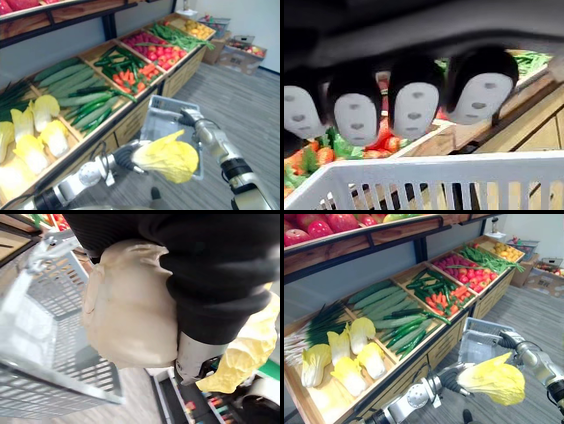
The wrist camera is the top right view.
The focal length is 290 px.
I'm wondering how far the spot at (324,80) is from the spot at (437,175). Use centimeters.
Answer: approximately 22 centimetres
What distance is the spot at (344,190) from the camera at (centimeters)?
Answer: approximately 28 centimetres
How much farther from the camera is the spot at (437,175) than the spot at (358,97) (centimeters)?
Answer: approximately 21 centimetres
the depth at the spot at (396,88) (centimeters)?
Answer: approximately 8 centimetres
